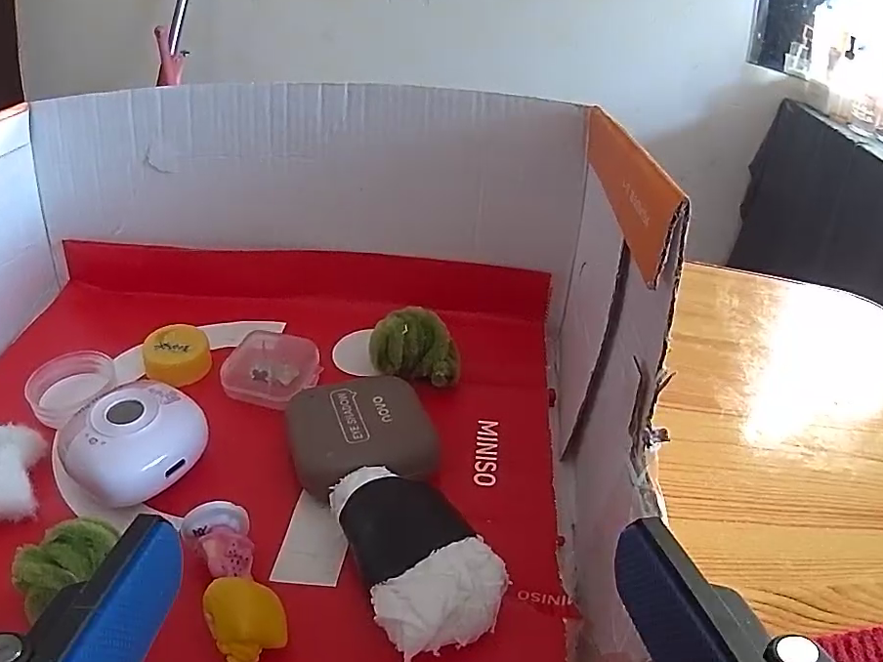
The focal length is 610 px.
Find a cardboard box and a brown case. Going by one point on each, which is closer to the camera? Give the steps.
Cardboard box: at (303, 177), depth: about 25.5 cm
Brown case: at (361, 435), depth: about 19.2 cm
Depths: 19.2 < 25.5
Closer: brown case
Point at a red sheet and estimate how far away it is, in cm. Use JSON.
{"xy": [303, 294], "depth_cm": 28.4}
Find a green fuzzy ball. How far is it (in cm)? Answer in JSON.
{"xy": [63, 555], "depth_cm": 13.7}
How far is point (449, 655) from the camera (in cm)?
14.3
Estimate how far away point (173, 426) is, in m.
0.188
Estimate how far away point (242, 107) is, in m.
0.242
